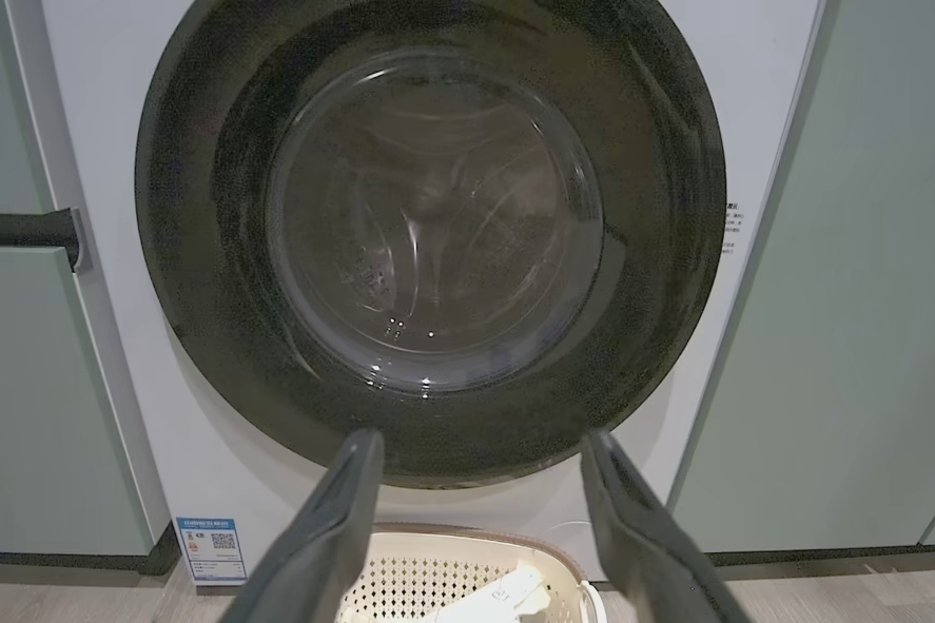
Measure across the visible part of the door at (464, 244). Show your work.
True size: about 45.4 cm
Edges: (143, 244), (720, 244)
Size in pixels = 720 - 143 = 577 px
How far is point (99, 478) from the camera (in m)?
0.56
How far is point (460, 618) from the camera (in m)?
0.51
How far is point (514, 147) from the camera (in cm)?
42.8
